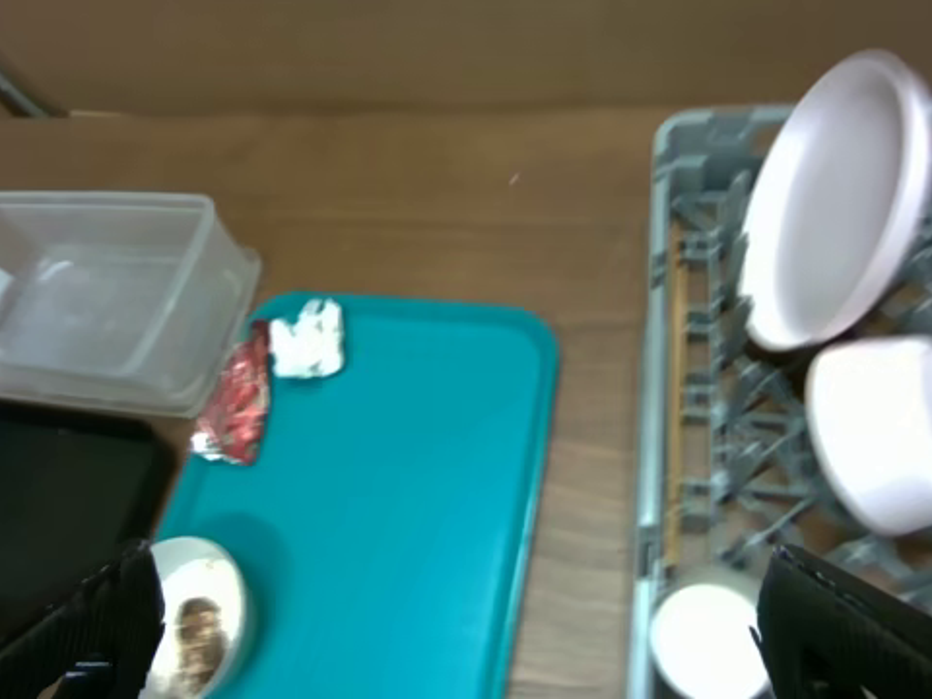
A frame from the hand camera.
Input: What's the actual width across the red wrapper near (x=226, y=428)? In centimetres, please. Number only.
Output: 4.7
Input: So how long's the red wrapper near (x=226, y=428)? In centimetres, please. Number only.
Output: 12.8
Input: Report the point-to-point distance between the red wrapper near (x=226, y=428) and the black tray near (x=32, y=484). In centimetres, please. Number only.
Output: 21.4
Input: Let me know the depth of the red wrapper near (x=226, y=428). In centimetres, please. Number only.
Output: 54.2
